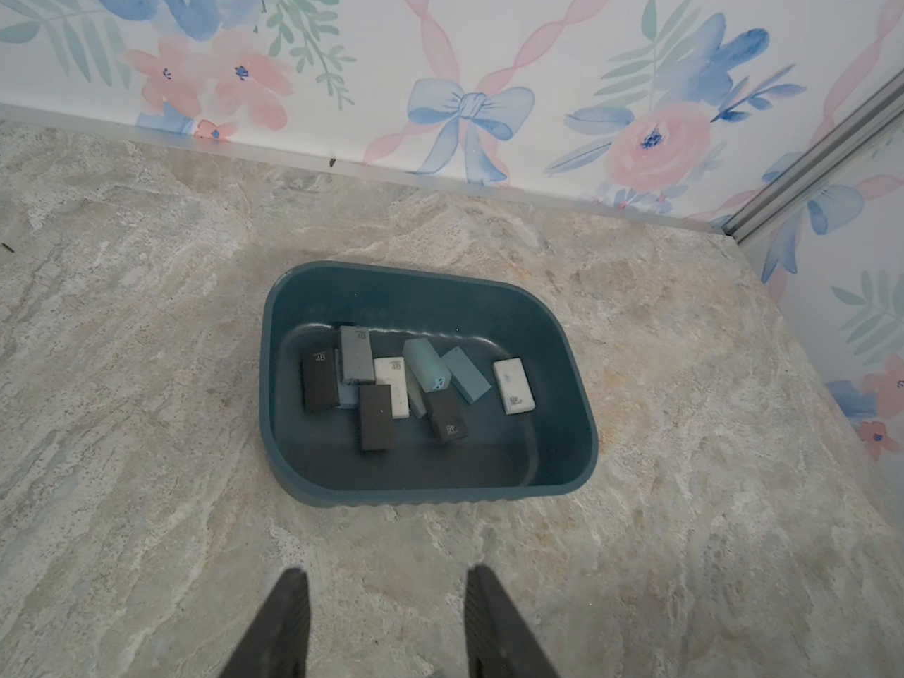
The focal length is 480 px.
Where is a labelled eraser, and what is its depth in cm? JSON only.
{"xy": [388, 365], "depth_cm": 38.0}
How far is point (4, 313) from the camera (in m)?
0.326
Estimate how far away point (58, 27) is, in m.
0.397
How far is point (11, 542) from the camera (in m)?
0.266
